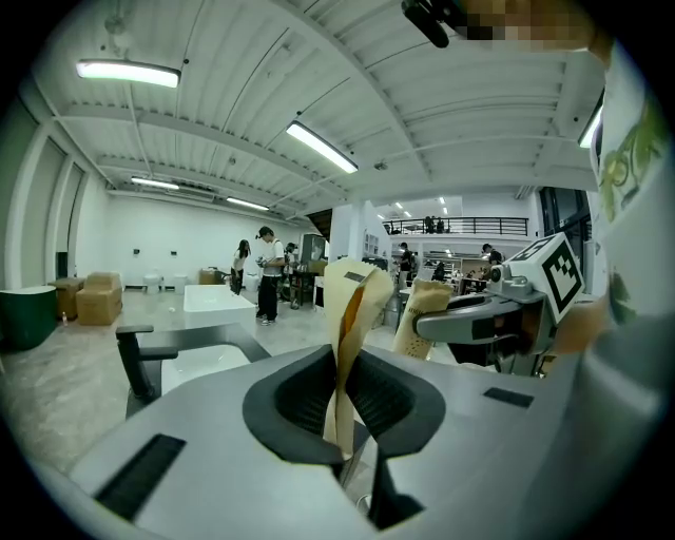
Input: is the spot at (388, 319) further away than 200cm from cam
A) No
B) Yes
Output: B)
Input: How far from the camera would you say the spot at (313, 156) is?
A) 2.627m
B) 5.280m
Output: A)
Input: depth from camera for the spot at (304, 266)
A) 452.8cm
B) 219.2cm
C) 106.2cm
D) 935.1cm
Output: A)
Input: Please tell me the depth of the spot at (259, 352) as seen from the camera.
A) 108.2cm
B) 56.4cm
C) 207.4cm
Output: B)
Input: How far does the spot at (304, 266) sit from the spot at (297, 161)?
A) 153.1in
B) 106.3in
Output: B)
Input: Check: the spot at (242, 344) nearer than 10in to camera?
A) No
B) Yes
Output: A)
